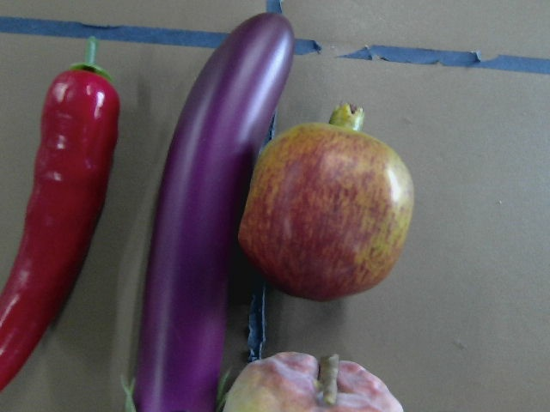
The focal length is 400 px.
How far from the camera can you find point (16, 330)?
6.78 inches

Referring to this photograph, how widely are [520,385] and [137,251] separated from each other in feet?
0.704

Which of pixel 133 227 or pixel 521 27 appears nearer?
pixel 133 227

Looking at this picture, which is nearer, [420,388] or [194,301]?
[194,301]

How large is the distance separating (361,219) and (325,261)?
2.0cm

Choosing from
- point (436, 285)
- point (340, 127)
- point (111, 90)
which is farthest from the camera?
point (436, 285)

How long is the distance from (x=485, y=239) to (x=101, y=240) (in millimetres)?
208

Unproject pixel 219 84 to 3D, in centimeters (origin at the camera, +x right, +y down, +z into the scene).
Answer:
(-2.7, -5.7, 18.9)

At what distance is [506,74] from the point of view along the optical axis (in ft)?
0.789

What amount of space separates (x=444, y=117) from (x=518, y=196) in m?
0.062

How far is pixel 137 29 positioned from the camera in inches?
8.96

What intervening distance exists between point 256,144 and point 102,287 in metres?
0.107

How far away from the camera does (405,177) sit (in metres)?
0.156

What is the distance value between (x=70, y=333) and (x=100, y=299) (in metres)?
0.021

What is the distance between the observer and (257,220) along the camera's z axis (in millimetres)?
153

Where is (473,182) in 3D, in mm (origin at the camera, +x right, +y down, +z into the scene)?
(113, -13, 227)

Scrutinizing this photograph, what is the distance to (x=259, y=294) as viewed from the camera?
20.7cm

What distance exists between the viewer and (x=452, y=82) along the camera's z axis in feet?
0.776

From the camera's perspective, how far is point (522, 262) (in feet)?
0.728

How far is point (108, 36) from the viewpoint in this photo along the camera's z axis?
226 mm

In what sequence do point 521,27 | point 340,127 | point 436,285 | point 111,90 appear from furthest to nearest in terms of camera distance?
1. point 521,27
2. point 436,285
3. point 111,90
4. point 340,127

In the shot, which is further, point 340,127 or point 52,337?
point 52,337

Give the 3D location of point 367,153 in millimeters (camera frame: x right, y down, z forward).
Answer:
(35, -20, 150)
